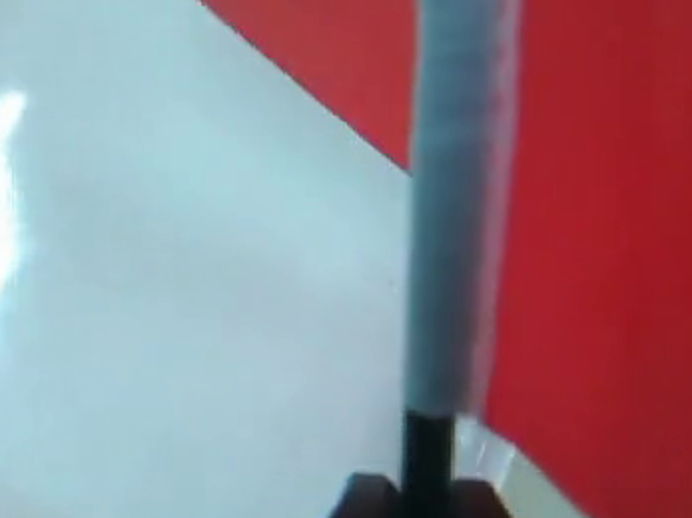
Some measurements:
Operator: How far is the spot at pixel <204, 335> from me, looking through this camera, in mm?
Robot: Somewhere near 231 millimetres.
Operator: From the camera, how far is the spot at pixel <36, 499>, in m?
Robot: 0.217 metres from the camera.
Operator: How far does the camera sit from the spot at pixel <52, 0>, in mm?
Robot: The spot at pixel <52, 0> sits about 239 millimetres away.
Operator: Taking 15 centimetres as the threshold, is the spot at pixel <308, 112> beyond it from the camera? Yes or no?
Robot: yes
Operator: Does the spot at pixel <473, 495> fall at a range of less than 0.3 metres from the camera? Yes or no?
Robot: yes
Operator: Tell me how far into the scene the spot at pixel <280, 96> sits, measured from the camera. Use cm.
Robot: I'd estimate 24.5 centimetres.
